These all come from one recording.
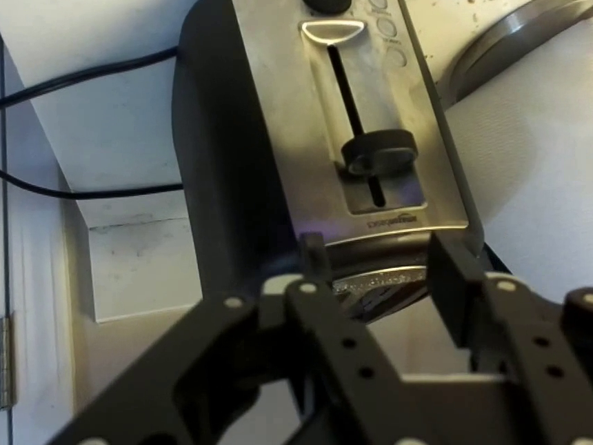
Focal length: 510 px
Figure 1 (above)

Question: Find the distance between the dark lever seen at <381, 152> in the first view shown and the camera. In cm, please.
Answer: I'd estimate 22.7 centimetres.

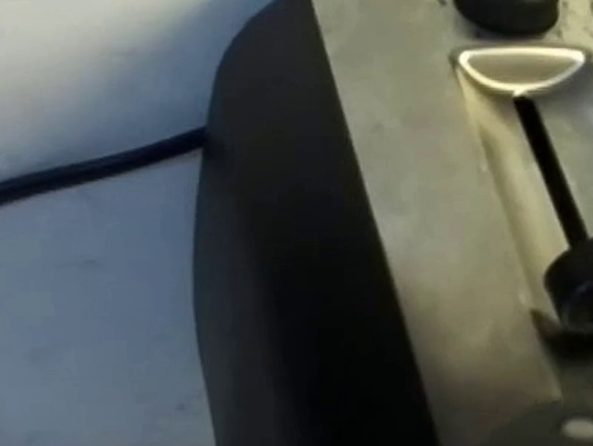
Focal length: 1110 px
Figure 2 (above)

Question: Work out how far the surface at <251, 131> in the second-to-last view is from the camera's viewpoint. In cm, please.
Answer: It's about 25.2 centimetres away.

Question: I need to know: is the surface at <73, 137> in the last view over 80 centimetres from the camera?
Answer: no

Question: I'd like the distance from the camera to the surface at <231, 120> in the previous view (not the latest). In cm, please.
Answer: Maybe 26.2 centimetres.

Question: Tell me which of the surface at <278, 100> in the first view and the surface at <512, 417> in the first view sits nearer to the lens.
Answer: Closer: the surface at <512, 417> in the first view

